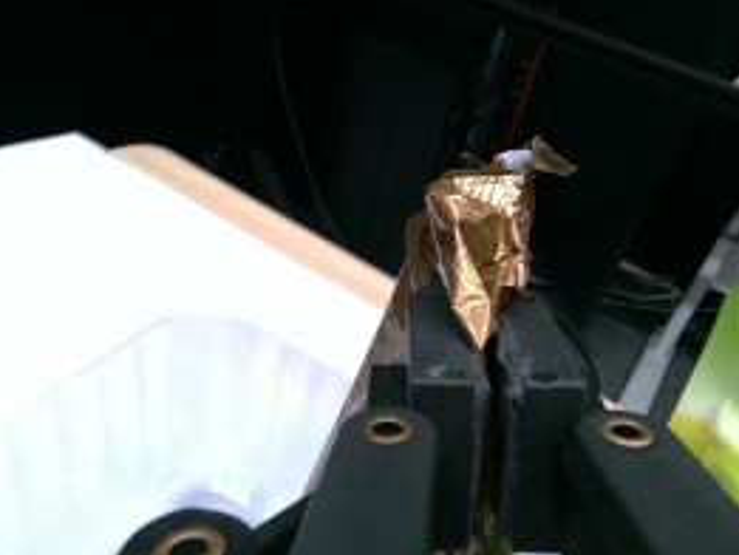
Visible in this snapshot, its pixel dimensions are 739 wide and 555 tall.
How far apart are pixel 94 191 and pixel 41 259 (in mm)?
87

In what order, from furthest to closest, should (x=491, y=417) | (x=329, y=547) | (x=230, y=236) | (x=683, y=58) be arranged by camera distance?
(x=683, y=58)
(x=230, y=236)
(x=491, y=417)
(x=329, y=547)

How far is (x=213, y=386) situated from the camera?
0.236m

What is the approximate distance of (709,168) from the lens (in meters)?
1.384

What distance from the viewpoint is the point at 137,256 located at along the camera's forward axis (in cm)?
38.8

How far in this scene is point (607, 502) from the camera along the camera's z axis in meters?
0.059

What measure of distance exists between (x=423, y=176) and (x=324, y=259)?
917mm

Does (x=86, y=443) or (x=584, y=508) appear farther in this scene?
(x=86, y=443)

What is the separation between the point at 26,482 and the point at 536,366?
17.3 centimetres

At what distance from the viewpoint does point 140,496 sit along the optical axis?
0.789 ft

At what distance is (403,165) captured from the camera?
1.355m

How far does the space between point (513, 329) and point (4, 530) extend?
178 millimetres

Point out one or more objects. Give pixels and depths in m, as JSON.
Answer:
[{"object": "gold-brown pouch", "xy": [485, 236], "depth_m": 0.093}, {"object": "tray", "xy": [63, 443], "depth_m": 0.195}]

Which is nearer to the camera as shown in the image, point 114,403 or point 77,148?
point 114,403

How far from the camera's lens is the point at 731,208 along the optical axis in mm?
1363

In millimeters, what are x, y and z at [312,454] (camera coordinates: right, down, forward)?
(-21, 68, 237)

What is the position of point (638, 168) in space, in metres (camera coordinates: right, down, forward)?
(0.559, -0.227, 1.244)

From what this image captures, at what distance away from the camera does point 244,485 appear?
0.860 feet
